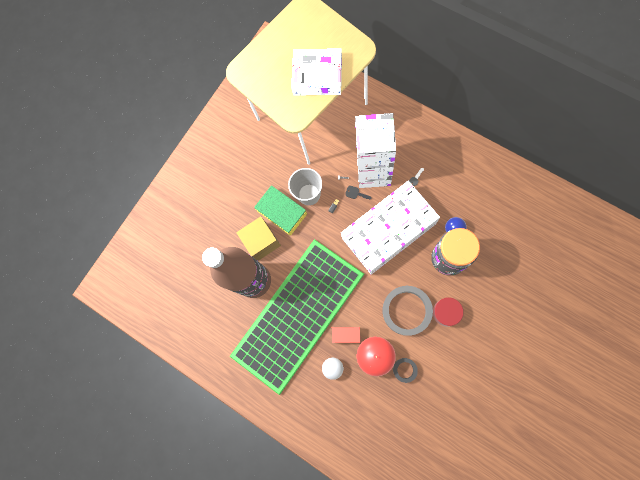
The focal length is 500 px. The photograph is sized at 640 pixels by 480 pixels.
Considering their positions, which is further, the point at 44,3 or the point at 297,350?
the point at 44,3

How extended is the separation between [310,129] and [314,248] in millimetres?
278

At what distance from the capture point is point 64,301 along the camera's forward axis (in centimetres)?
209.9

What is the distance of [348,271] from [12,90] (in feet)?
6.89

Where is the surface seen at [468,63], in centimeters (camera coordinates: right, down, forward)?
(33.1, -39.3, 111.8)

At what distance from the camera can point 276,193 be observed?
107.8 centimetres

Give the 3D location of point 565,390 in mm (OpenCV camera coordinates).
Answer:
(478, 293, 979)

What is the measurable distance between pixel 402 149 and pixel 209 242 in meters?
0.47

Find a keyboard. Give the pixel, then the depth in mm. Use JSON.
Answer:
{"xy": [296, 316], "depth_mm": 1040}

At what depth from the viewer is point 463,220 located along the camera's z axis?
1.03 metres

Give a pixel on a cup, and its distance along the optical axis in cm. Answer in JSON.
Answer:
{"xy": [305, 186], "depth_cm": 110.6}

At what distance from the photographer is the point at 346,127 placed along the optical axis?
1129 millimetres

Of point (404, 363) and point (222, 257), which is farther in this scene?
point (404, 363)

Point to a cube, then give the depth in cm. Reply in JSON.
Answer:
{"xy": [258, 239], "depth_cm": 103.2}

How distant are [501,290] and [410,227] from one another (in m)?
0.23

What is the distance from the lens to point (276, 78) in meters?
0.93

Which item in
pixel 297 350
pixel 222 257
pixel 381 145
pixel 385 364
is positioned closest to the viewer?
pixel 222 257

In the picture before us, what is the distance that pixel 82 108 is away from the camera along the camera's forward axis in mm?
2274

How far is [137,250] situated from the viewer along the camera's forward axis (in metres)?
1.11

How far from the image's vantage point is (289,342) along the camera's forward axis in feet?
3.37

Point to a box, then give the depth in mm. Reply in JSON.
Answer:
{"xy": [316, 71], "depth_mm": 896}
